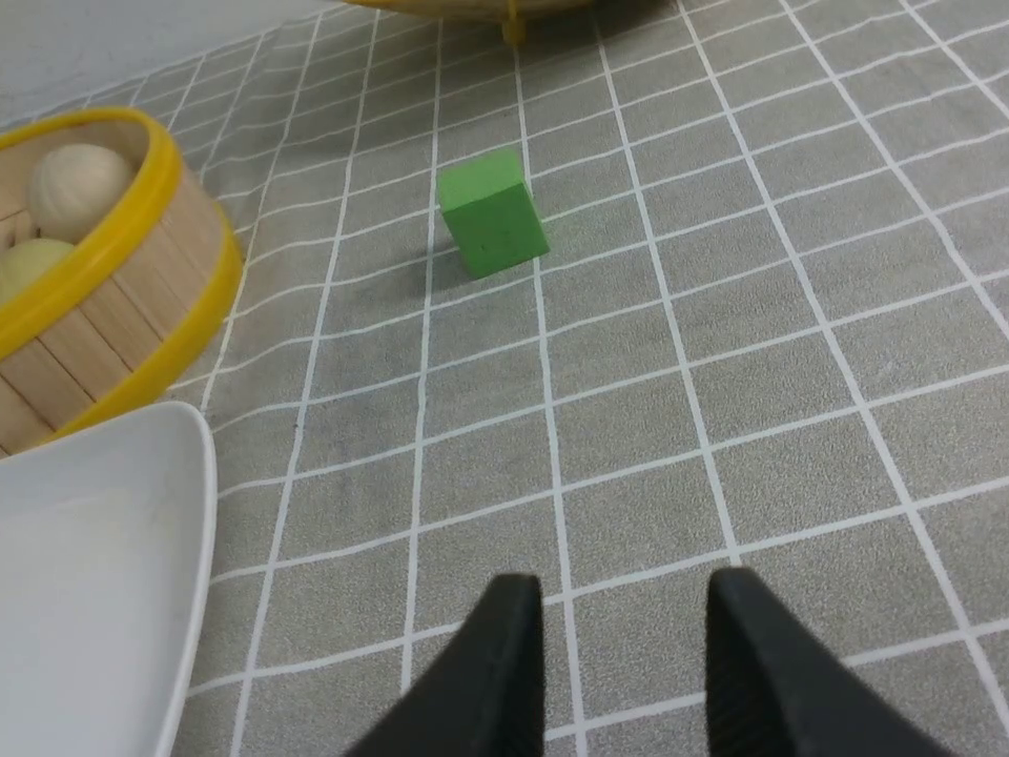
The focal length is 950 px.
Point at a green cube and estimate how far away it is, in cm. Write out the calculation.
Pixel: (489, 211)
Edges: (471, 161), (509, 266)
Size in the image = √((509 − 471)² + (266 − 161)²) = 112 px
Actual size ≈ 4.6 cm
Depth = focal length × actual size / size in the image = 950 × 4.6 / 112 = 39.0 cm
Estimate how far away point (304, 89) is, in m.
0.60
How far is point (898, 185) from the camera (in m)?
0.35
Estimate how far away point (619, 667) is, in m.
0.24
